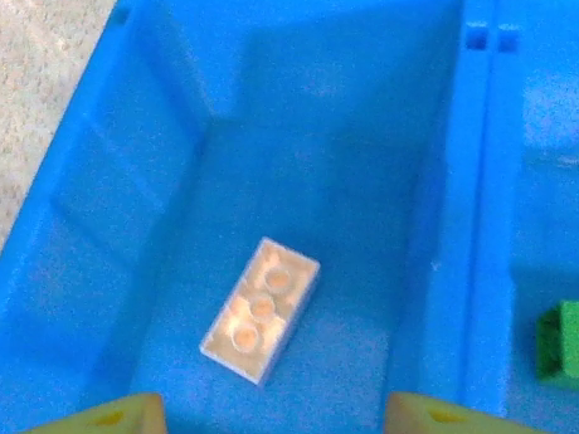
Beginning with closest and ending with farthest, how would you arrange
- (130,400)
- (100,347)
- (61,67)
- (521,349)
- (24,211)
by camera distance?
(130,400) < (24,211) < (100,347) < (521,349) < (61,67)

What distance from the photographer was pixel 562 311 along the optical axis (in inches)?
8.37

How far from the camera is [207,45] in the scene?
244mm

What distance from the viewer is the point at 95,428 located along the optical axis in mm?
73

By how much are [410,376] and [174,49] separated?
181 millimetres

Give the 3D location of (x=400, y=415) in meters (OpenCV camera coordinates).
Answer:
(0.019, 0.033, 0.082)

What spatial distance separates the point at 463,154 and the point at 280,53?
119mm

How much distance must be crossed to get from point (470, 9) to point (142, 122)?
0.14 m

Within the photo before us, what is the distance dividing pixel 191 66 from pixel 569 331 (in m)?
0.21

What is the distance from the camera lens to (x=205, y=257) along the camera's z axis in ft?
0.89

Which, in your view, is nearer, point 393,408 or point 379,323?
point 393,408

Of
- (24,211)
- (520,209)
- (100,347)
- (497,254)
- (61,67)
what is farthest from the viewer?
(61,67)

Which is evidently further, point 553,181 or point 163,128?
point 553,181

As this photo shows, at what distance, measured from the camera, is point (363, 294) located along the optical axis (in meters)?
0.25

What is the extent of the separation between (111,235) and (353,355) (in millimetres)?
128

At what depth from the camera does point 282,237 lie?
27.3 centimetres

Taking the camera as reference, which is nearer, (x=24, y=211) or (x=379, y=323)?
(x=24, y=211)

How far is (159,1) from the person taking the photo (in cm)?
22.0

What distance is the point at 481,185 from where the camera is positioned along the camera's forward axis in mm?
156

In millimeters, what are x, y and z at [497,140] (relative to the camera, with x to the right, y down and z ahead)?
(67, -25, 162)

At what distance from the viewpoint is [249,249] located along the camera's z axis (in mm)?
272

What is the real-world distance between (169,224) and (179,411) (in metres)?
0.10

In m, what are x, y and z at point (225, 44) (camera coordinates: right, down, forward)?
(-0.031, -0.084, 0.243)
